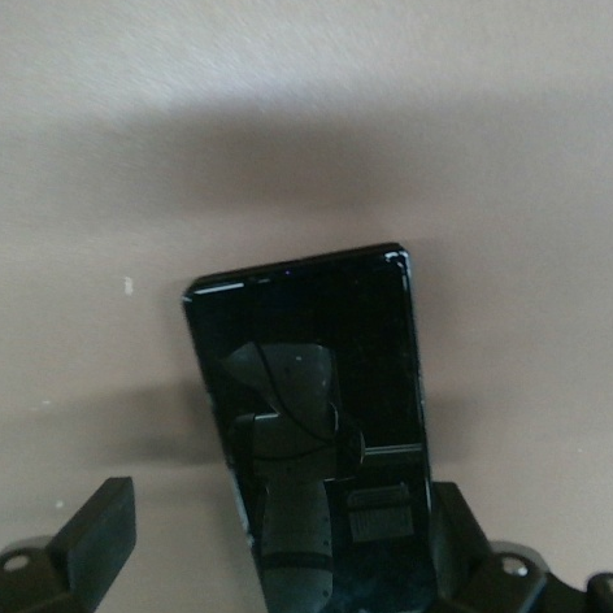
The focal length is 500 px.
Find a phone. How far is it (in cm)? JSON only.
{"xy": [307, 346], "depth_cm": 16.2}
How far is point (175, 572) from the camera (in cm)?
20.2
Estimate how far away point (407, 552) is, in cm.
19.2
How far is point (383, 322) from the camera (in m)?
0.160
